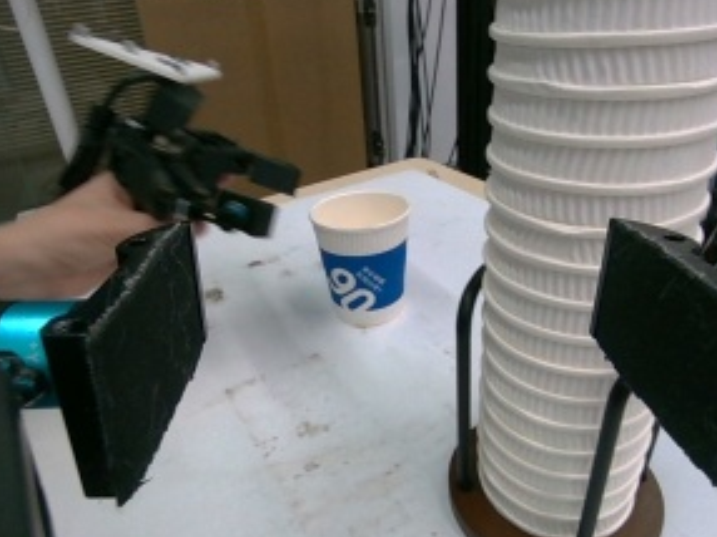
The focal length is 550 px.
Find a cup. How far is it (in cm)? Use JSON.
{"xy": [362, 302], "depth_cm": 43.1}
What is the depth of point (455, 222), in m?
0.606
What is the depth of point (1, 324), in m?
0.081
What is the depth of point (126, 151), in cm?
35.0
